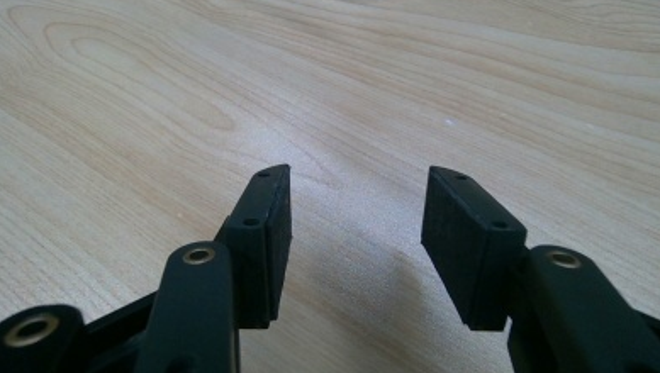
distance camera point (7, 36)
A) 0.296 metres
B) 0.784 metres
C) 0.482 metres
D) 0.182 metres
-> D)
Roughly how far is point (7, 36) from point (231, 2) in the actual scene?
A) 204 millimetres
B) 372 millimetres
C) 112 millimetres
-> C)
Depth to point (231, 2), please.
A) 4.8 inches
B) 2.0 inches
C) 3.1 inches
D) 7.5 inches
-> D)
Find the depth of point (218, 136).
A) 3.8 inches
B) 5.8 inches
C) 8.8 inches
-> B)
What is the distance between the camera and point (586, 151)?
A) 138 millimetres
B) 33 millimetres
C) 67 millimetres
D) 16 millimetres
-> A)
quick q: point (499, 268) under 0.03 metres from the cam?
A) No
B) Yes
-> A)
